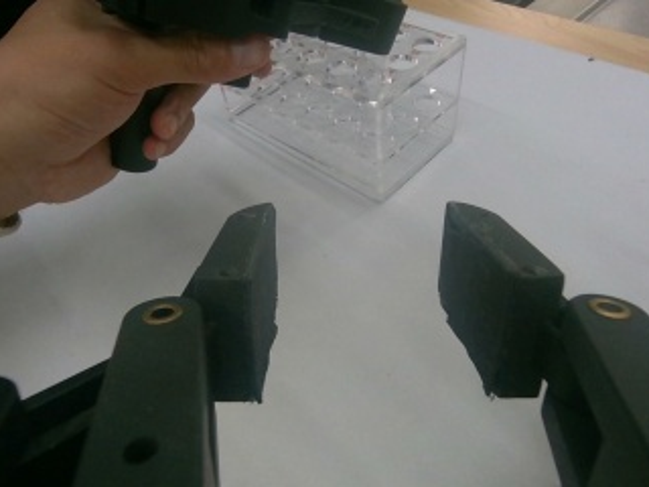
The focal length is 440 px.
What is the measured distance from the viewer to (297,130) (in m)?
0.30

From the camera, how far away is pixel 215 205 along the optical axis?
0.949ft

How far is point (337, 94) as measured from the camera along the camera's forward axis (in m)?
0.24

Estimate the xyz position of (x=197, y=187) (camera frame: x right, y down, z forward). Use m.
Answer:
(-0.086, -0.038, 0.301)

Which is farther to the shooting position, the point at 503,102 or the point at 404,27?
the point at 503,102

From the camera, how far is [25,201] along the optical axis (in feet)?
0.65

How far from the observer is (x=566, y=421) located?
0.228ft

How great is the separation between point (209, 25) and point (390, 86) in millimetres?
106

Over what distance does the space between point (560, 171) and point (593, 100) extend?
87 mm

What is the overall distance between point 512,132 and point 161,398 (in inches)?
12.21

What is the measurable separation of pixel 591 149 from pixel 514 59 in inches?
4.74

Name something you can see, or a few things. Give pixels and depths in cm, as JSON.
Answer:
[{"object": "white table", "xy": [376, 427], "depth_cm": 19.1}]

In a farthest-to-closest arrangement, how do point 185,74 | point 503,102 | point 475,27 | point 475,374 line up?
point 475,27 → point 503,102 → point 475,374 → point 185,74

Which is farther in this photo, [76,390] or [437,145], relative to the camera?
[437,145]

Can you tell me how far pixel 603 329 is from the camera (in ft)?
0.22

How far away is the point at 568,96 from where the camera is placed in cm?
32.7

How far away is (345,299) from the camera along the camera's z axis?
0.23 meters

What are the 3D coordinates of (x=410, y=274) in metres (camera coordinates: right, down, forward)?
(0.047, 0.017, 0.240)
